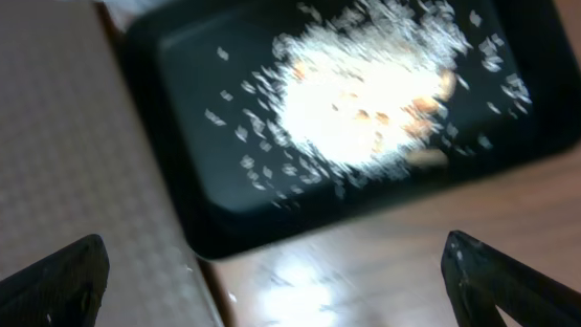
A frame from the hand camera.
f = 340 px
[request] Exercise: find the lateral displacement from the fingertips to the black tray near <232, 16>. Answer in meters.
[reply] left 0.029 m
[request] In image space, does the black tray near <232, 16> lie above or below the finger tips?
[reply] above
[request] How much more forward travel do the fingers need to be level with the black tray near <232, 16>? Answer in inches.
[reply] approximately 8.5 in
